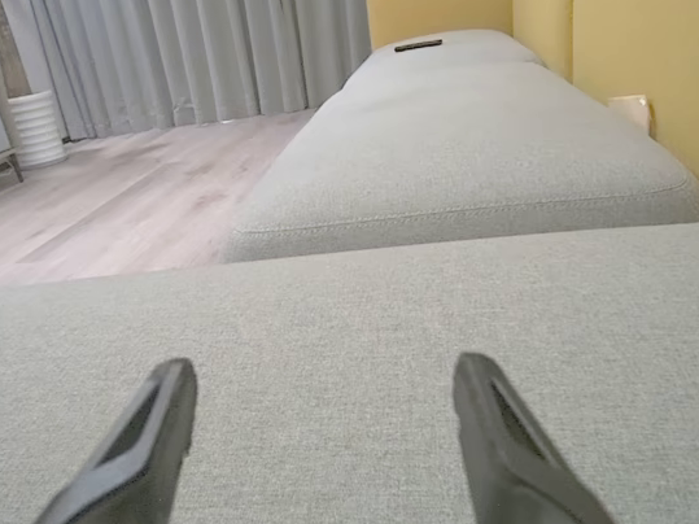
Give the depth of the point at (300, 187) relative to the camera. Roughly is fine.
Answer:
About 0.80m.
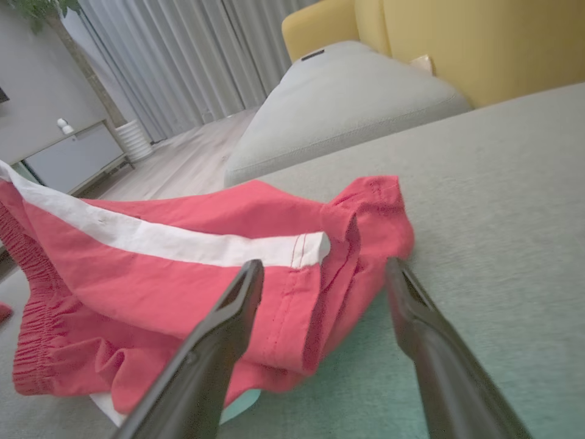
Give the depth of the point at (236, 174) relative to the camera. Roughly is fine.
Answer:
About 0.68m.
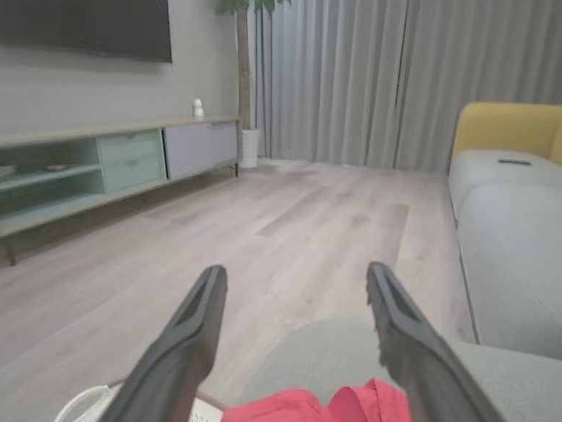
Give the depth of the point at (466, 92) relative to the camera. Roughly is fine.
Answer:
About 3.42m.
